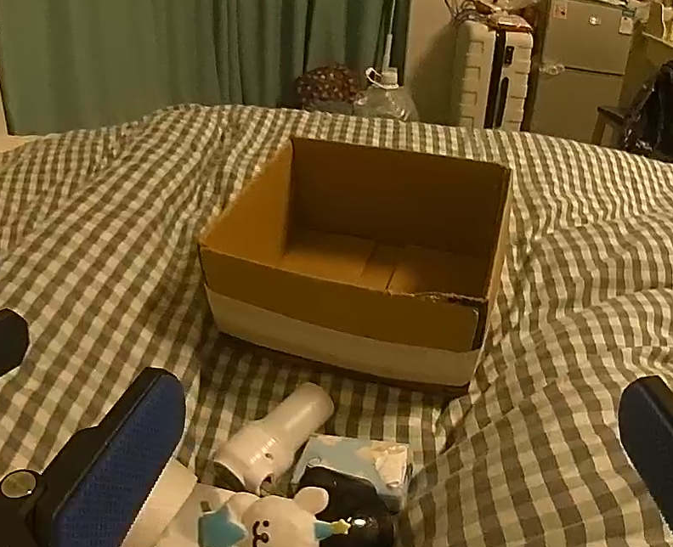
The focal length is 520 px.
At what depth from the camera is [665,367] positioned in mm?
335

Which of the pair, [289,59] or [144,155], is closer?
[144,155]

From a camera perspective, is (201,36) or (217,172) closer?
(217,172)

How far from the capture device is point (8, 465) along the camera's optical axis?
25.6cm

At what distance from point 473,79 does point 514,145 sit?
1.40 meters

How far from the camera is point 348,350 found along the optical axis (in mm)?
390

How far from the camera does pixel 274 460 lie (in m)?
0.33

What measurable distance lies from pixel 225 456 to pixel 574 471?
214 millimetres

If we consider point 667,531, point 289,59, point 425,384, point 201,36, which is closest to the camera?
point 667,531

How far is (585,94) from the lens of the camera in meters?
1.91

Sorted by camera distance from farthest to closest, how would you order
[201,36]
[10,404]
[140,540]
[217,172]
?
[201,36]
[217,172]
[10,404]
[140,540]

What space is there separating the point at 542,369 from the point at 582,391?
53mm

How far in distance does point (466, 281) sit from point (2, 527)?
469mm

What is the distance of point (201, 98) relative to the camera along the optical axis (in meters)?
2.20

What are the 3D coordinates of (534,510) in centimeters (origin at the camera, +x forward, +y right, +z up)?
(22.4, 9.2, -11.8)

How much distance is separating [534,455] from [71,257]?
0.37 meters

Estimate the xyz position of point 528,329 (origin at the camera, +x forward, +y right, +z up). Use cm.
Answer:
(43.2, 16.5, -5.1)

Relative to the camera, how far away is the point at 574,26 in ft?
5.80

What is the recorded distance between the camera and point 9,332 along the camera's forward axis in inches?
5.50

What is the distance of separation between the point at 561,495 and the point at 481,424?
12.2cm

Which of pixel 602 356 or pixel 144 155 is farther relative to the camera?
pixel 144 155

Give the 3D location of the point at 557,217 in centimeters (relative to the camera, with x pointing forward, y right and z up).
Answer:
(56.0, 25.1, 6.2)

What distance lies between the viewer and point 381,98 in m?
1.79
